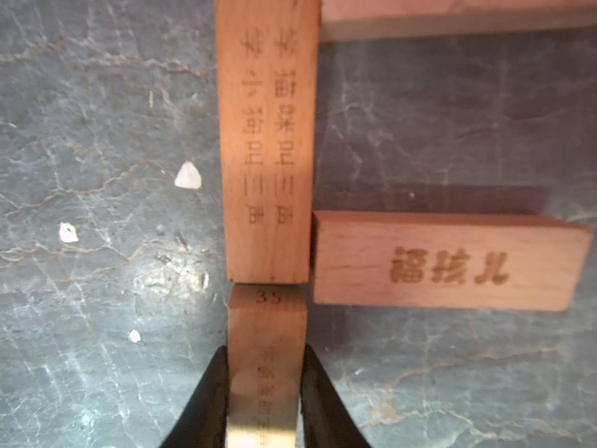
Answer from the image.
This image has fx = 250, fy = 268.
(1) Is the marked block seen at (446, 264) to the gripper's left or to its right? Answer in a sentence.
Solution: It's right for the marked block seen at (446, 264).
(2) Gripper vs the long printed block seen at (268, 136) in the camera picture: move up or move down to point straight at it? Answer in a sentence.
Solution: Head up to aim at the long printed block seen at (268, 136).
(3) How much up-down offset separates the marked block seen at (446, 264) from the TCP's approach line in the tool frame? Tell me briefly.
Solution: About 1.8 in up.
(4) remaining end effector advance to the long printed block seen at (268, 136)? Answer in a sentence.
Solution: It's 0.2 in.
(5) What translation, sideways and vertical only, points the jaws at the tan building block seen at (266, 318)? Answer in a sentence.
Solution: 0.0 in to the right and 1.1 in up should do it.
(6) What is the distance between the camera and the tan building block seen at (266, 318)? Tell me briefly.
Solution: Maybe 3.1 in.
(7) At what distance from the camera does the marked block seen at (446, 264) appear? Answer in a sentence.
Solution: The depth is 2.9 in.
